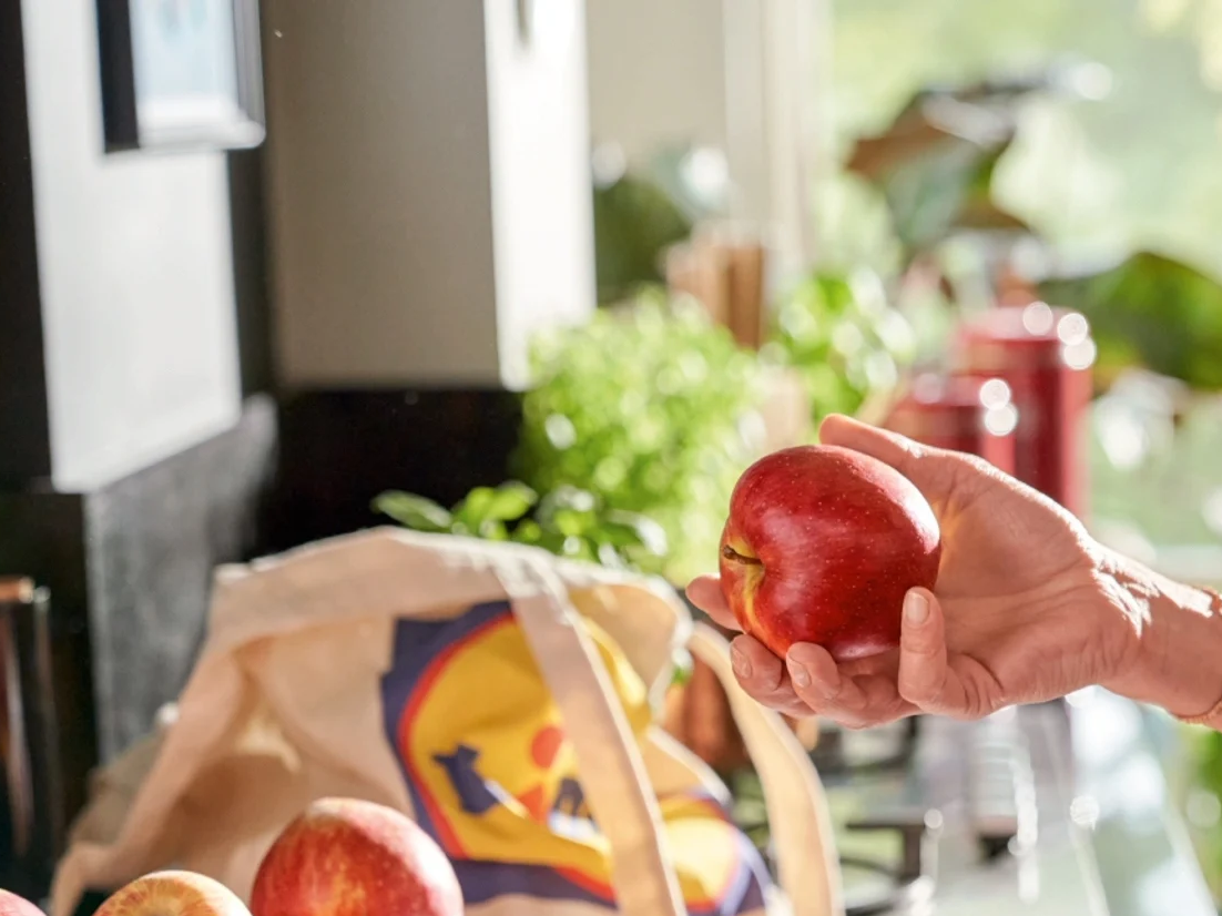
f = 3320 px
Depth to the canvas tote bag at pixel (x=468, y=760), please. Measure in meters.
1.48 m
